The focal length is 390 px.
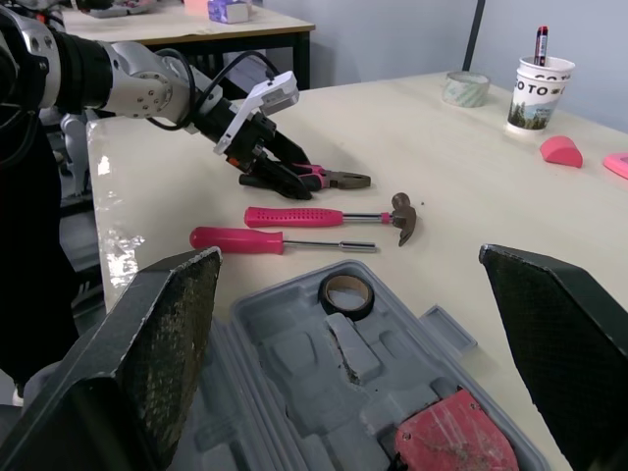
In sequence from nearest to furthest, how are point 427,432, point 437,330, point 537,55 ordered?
point 427,432 → point 437,330 → point 537,55

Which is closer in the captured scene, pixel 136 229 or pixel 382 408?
pixel 382 408

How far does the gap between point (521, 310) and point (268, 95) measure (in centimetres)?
36.3

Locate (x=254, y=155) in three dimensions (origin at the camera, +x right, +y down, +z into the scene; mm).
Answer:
(-65, -88, 425)

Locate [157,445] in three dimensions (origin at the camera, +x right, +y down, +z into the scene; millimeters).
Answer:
(-26, 35, 63)

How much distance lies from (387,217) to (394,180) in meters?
0.099

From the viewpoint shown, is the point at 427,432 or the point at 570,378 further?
the point at 427,432

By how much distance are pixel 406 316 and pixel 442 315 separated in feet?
0.086

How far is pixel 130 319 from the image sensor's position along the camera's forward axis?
62 millimetres

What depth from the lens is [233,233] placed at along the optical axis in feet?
1.197

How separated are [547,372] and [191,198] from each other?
1.350 ft

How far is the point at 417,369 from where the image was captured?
25.8 centimetres

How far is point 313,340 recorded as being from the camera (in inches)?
10.99

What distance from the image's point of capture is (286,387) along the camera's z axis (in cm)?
24.4

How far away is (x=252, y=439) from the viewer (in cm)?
21.5

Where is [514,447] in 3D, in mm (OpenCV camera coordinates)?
(113, 120, 213)

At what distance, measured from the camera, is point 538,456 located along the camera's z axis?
8.21 inches

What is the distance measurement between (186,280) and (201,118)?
1.215ft

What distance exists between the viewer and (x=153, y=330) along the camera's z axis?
64 millimetres

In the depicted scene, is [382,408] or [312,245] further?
[312,245]

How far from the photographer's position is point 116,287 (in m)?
0.329

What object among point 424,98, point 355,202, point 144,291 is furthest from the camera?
point 424,98

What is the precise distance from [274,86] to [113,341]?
376mm
